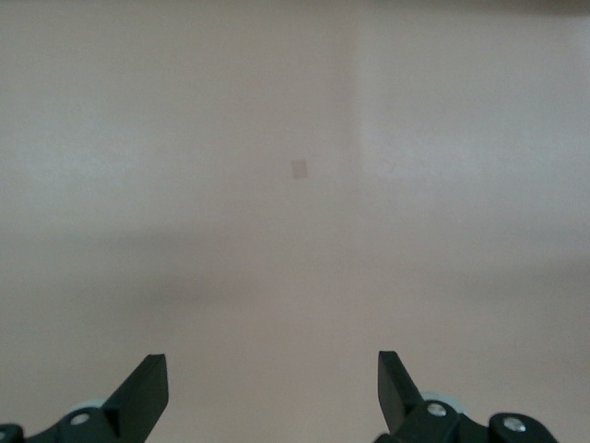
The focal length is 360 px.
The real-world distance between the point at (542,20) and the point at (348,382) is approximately 67.0 cm.
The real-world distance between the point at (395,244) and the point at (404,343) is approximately 17.5 cm.
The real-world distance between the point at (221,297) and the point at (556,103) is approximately 63.4 cm.
